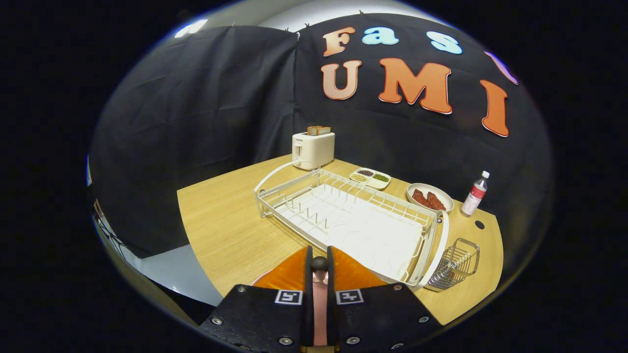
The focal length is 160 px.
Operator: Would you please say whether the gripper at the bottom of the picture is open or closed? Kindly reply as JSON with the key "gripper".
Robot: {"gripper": "closed"}
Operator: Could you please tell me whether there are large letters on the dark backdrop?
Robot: Yes, there are large colourful letters on the dark backdrop.
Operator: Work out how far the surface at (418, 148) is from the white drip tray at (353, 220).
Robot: 20.0 inches
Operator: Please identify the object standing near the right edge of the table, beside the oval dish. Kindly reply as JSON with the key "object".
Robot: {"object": "plastic bottle"}
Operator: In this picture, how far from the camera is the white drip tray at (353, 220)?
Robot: 14.9 inches
